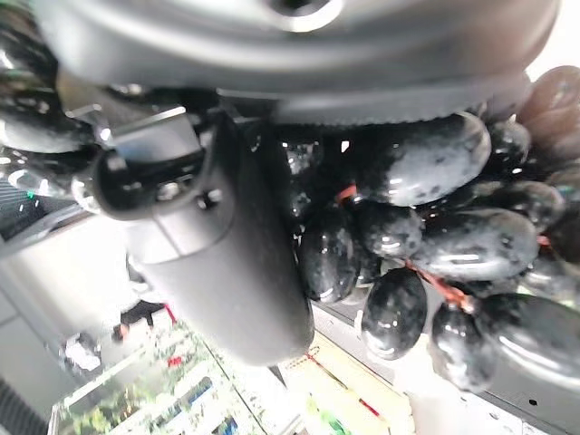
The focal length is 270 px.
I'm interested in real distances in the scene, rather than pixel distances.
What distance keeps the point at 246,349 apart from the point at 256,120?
7.2 cm

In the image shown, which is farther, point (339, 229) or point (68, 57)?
point (339, 229)

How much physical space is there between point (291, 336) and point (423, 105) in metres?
0.080

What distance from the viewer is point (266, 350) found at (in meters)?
0.094

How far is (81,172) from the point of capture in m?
0.089

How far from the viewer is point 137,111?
0.054m

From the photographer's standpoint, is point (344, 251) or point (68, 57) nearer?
point (68, 57)

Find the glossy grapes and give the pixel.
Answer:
(435, 239)

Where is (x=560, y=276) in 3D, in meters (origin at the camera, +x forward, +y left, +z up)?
(0.092, -0.093, -0.018)

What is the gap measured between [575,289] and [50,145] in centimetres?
17.8

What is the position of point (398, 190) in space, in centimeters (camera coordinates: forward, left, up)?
(7.1, -2.8, 0.9)

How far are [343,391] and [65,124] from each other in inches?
30.51

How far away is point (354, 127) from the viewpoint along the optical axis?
7.8 cm

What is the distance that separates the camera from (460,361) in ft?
0.301

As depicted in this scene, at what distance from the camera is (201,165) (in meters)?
0.059

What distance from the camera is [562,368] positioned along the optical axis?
7.6 cm

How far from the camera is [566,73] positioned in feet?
0.293
